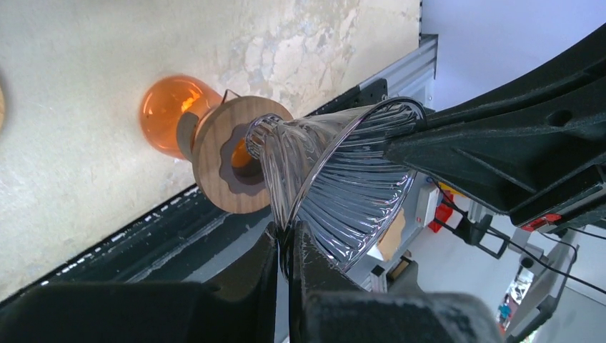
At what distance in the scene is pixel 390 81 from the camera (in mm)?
602

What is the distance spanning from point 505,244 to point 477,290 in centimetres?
68.3

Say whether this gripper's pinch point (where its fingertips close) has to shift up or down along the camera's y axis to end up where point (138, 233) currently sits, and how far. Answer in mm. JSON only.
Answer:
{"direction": "down", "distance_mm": 43}

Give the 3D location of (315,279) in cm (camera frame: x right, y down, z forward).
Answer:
(0.2, 2.8, 8.1)

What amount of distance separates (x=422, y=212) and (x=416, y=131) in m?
0.774

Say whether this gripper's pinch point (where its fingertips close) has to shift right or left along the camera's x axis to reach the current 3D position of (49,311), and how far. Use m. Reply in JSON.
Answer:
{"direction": "left", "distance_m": 0.019}

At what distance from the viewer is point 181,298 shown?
0.108 feet

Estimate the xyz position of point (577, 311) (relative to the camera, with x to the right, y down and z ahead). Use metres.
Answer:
(2.197, 1.111, 2.473)

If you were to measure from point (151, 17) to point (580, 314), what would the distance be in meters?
3.441

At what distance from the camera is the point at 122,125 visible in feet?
1.004

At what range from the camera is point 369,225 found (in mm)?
195

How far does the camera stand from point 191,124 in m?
0.254

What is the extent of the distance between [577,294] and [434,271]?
3.742ft

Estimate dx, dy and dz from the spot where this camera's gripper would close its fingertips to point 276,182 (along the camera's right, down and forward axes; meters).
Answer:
(-0.008, -0.021, 0.005)

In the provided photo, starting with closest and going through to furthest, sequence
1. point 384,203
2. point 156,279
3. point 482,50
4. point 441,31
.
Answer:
point 384,203 < point 156,279 < point 482,50 < point 441,31

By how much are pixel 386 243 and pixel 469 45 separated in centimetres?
48.3

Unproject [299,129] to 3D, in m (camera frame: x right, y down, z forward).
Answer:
(-0.004, -0.024, 0.162)

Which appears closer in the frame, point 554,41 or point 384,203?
point 384,203

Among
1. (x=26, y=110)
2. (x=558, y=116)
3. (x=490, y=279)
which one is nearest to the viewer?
(x=558, y=116)

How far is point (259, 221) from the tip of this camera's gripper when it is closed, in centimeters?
33.6

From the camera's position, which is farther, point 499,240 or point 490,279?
point 490,279

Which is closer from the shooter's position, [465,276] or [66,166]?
[66,166]

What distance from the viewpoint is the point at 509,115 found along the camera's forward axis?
0.147 metres

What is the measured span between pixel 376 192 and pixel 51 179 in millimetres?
293

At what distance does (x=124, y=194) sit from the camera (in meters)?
0.330

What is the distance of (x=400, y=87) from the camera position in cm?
63.3

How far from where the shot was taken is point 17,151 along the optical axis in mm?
257
